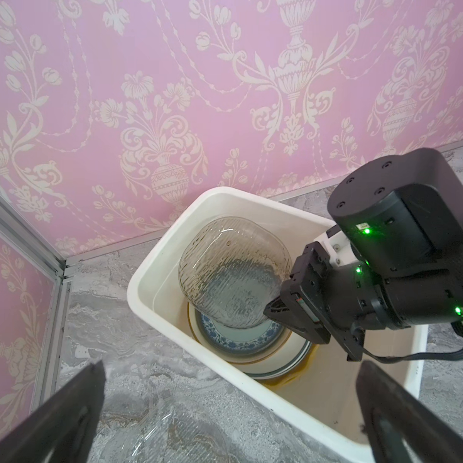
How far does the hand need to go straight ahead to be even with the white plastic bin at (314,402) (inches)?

6.8 inches

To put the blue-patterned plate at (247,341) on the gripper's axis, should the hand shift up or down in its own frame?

down

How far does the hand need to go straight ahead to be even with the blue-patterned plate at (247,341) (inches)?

8.5 inches

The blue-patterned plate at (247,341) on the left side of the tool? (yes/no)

no

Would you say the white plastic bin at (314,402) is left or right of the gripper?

right

